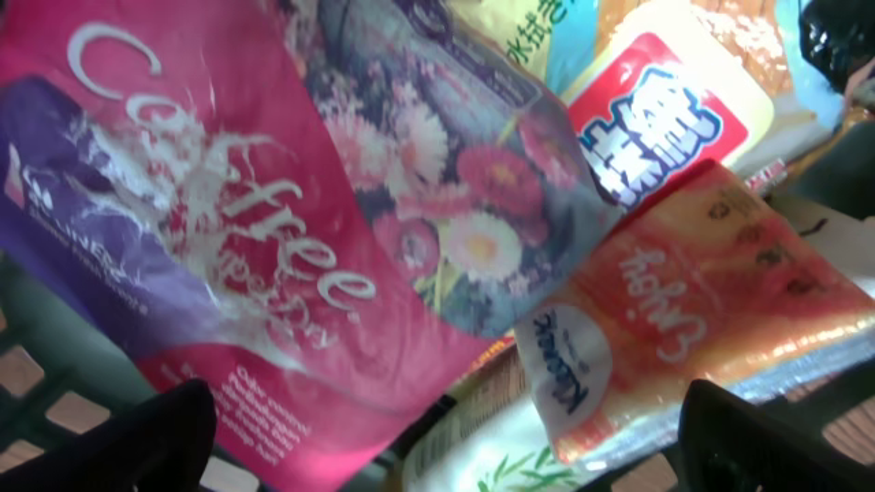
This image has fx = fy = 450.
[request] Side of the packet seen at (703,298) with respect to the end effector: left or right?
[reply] Relative to my fingers, the packet seen at (703,298) is on my right.
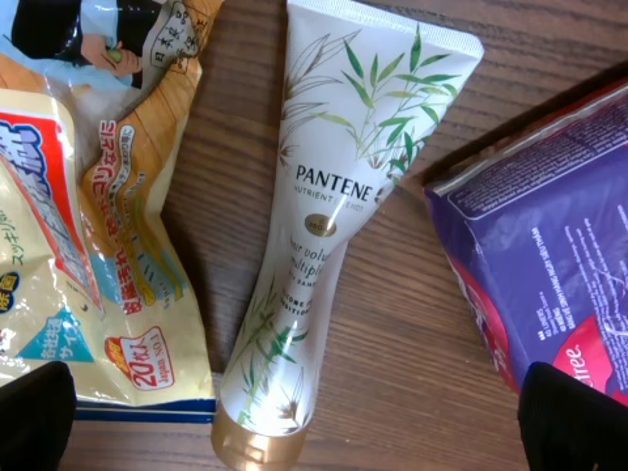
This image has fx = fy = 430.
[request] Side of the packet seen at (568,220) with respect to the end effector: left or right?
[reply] Relative to my fingers, the packet seen at (568,220) is on my right.
